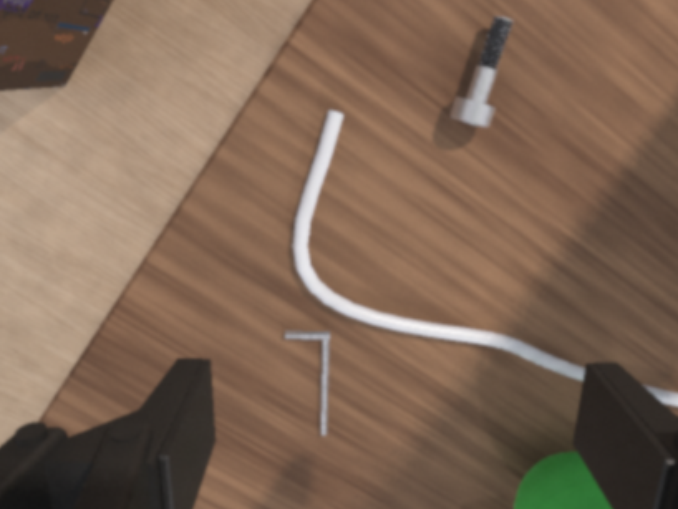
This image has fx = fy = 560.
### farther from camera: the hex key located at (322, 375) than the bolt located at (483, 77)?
yes

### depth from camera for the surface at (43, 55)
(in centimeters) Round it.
Somewhere near 74 centimeters.

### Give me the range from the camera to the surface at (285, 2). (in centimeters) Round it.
Maybe 83 centimeters.

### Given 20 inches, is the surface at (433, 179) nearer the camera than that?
yes

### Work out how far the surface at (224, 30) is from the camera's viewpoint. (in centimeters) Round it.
It's roughly 85 centimeters from the lens.

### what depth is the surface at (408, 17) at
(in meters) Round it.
The surface at (408, 17) sits about 0.20 meters away.

